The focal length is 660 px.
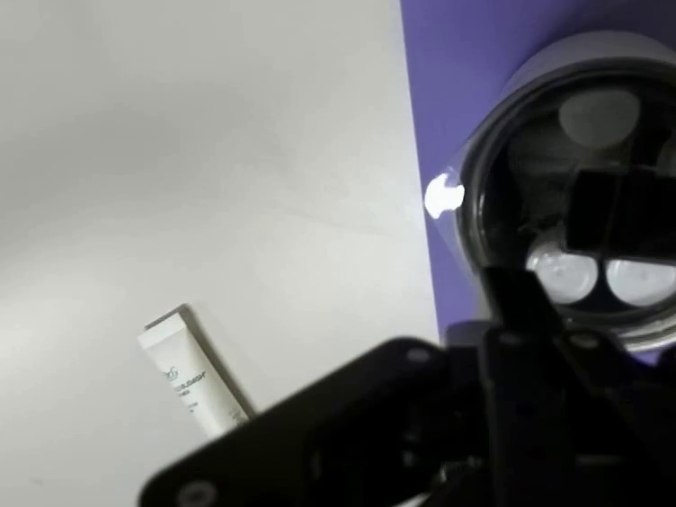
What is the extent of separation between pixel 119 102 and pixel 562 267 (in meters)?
0.23

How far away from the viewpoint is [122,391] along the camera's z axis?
40.3cm

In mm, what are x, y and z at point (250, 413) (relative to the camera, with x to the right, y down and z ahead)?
(-48, 89, 378)

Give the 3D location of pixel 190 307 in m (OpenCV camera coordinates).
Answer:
(-0.079, 0.029, 0.363)

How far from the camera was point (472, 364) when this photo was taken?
0.13 meters

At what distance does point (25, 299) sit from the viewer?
400mm

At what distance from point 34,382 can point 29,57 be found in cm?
20.0

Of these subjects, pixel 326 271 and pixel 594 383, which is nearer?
pixel 594 383

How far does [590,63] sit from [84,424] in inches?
14.78

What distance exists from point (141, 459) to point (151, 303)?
0.371 feet

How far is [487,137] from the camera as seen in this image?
7.04 inches

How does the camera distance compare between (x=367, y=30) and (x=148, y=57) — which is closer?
(x=367, y=30)

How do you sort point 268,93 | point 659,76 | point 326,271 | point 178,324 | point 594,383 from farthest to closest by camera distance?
point 178,324 > point 326,271 > point 268,93 > point 659,76 > point 594,383

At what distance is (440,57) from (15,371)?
1.071 ft

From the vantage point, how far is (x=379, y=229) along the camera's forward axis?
1.013 ft

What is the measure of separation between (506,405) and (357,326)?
23.6cm

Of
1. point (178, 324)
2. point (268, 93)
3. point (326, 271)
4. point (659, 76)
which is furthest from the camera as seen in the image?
point (178, 324)

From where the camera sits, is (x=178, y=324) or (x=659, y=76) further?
(x=178, y=324)

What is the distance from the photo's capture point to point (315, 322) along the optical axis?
0.34 m

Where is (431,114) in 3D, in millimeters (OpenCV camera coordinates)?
(40, -60, 279)

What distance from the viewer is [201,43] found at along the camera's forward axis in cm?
30.3

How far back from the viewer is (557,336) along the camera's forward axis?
12.7 cm

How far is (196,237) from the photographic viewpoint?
1.130 ft
